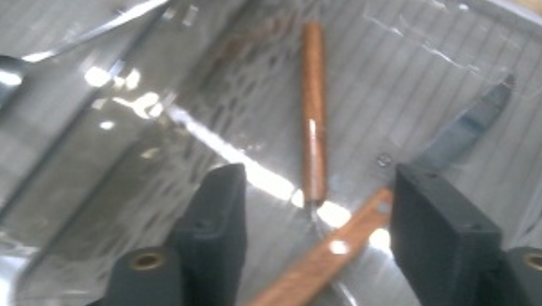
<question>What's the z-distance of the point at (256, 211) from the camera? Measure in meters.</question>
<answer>approx. 0.195 m</answer>
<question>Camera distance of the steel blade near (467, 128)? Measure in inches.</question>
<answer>approx. 8.2 in</answer>
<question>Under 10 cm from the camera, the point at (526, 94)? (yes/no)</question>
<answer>no</answer>
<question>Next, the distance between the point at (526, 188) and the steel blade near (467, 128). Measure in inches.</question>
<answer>approx. 1.7 in</answer>
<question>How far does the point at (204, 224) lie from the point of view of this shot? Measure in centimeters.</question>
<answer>approx. 7.5 cm</answer>
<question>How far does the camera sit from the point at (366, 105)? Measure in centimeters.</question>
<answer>approx. 21.4 cm</answer>
